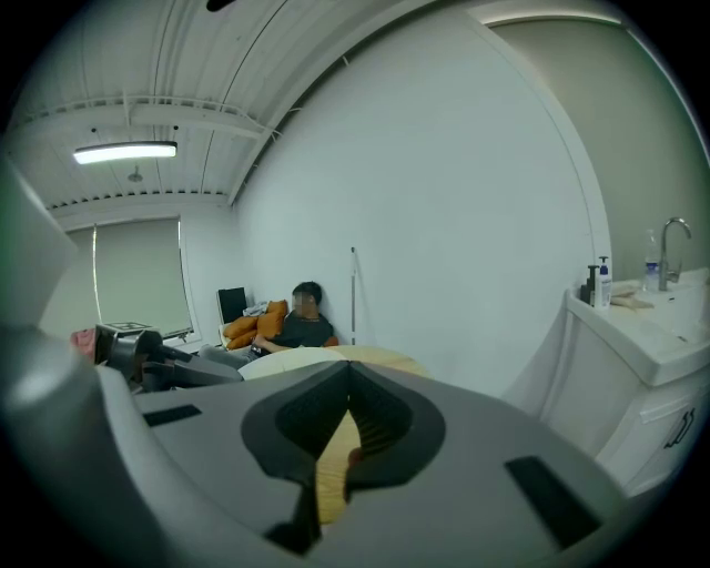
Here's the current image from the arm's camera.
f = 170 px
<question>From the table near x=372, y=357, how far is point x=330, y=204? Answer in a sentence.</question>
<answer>The distance is about 96.5 cm.</answer>
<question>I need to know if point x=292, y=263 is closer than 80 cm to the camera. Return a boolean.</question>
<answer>false</answer>
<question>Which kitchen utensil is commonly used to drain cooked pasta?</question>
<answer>A colander</answer>
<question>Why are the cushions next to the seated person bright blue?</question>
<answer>They are orange, not blue.</answer>
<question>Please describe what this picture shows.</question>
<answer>The picture is a wide-angle view from behind a grey and black gripper in a white-walled room, with a person seated near some cushions on the left and a washbasin on the right.</answer>
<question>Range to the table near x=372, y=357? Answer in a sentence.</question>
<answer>It's 52.3 cm away.</answer>
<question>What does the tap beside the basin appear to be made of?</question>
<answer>The tap appears to be made of shiny metal.</answer>
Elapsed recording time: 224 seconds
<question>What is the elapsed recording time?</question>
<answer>224 seconds</answer>
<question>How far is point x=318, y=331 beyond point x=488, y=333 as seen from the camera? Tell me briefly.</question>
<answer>About 53.3 cm further away.</answer>
